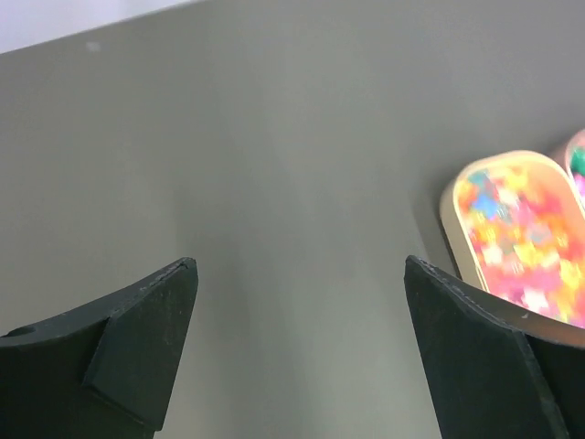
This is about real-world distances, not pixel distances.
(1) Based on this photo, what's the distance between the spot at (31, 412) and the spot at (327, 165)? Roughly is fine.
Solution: 313 mm
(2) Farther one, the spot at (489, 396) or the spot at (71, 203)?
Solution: The spot at (71, 203)
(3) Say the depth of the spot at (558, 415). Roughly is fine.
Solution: 63 mm
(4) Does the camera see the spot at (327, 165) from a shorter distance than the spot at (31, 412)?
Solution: No
